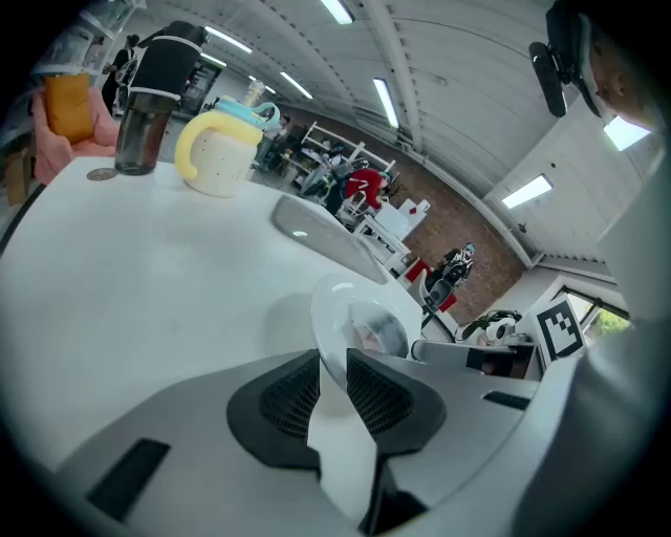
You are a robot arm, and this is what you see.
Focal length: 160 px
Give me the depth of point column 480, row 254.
286.6 centimetres

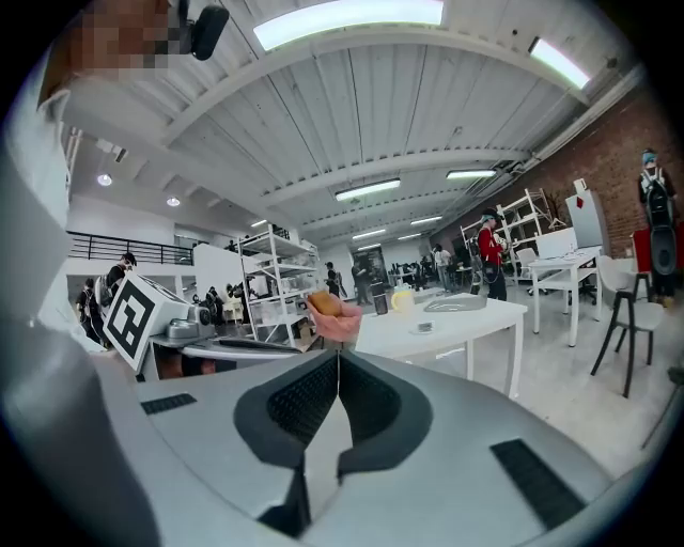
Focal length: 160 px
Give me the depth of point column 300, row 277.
290.3 centimetres

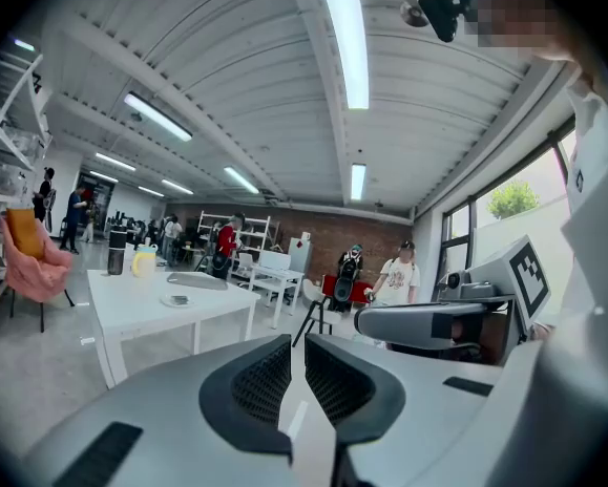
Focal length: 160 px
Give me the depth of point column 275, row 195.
465.7 centimetres

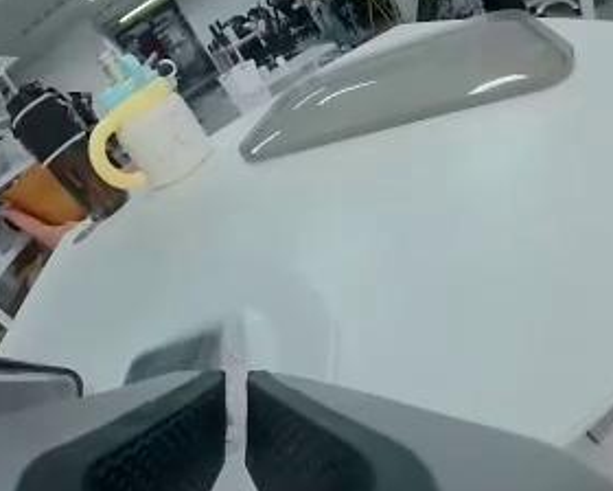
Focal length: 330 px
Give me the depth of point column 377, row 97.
35.0 centimetres

